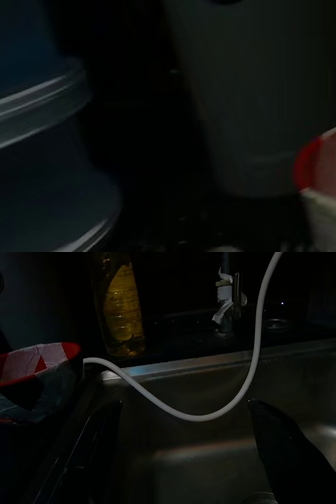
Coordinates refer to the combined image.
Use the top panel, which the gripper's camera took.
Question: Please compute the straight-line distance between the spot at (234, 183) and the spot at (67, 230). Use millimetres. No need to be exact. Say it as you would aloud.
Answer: one hundred twenty-three millimetres

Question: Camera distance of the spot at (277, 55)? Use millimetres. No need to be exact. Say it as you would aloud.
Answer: three hundred thirty-nine millimetres

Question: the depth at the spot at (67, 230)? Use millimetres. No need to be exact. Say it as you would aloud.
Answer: three hundred fifty-nine millimetres

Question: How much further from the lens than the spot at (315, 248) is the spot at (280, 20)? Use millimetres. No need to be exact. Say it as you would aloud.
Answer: one hundred fourteen millimetres

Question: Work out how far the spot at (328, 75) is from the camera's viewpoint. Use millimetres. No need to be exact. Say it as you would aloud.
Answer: three hundred fifty-three millimetres

